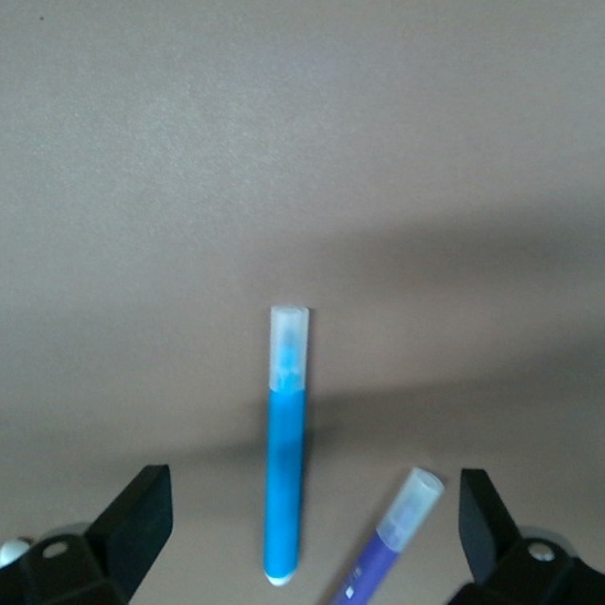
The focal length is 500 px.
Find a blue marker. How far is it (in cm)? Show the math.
Location: (284, 477)
Opposite edges: (267, 445), (305, 447)
Apparent size = √((305 - 267)² + (447 - 445)²) = 38 px
Real size ≈ 1.7 cm
Depth = focal length × real size / apparent size = 500 × 1.7 / 38 = 22.4 cm
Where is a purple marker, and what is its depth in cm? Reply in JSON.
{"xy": [389, 546], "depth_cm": 22.6}
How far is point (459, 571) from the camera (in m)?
0.238
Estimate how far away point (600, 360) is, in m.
0.214
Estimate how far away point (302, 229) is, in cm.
20.6
